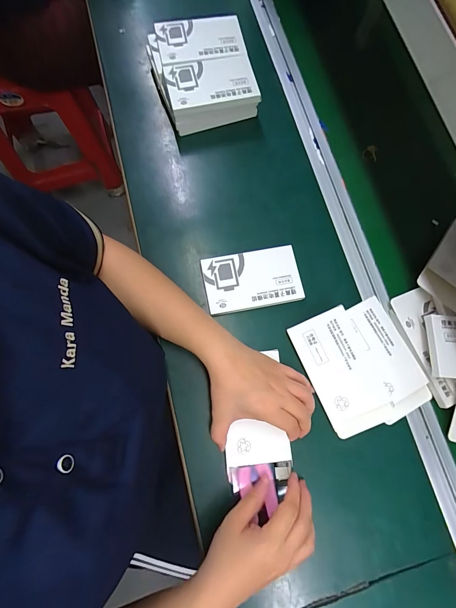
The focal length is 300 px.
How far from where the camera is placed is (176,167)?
1.549 feet

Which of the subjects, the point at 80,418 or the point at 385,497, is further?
the point at 385,497

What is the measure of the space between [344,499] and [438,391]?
18.7 cm

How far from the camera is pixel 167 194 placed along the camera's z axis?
0.463 metres

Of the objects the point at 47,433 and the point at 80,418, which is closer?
the point at 47,433

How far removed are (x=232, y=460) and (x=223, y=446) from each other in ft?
0.066

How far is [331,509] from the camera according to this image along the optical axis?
0.367m

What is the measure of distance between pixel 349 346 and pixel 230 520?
25.0cm

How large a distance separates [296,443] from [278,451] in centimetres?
2.6

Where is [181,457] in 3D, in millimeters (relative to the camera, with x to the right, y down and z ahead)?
(-58, 193, 370)

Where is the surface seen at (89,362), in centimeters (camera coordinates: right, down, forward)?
(-10.7, 4.5, 22.8)

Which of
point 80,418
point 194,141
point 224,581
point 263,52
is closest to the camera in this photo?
point 80,418

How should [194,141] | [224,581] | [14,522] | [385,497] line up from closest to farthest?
[14,522], [224,581], [385,497], [194,141]

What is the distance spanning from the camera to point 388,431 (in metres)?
0.389

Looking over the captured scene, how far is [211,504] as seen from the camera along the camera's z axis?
0.355 m

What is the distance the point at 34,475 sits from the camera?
0.184 metres

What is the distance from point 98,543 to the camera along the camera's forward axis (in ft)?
0.716

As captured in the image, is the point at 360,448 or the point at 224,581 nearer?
the point at 224,581

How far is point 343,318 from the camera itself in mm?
399

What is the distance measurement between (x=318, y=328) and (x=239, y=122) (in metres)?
0.363

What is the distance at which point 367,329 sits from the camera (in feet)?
1.334

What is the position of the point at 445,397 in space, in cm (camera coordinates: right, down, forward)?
(28.9, 12.4, 39.2)

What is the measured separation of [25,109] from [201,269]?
2.830ft
